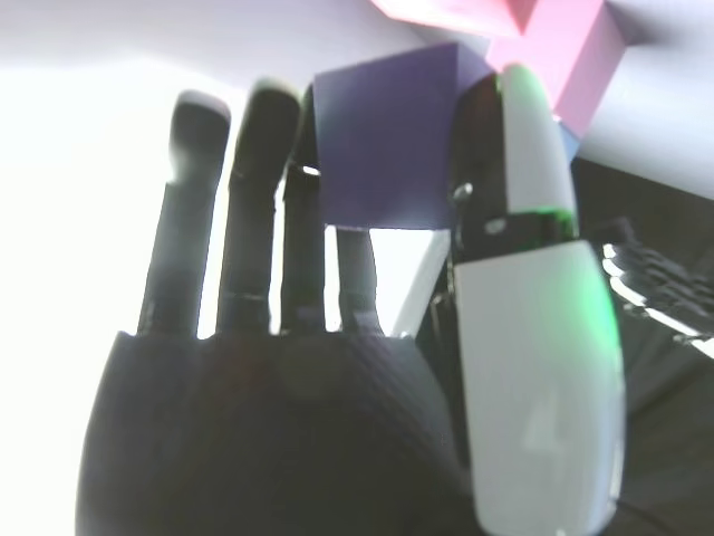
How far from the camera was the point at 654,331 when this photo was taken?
52.5 centimetres

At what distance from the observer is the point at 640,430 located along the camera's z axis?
0.55m

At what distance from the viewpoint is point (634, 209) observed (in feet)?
1.71

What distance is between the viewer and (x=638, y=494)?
0.56 metres
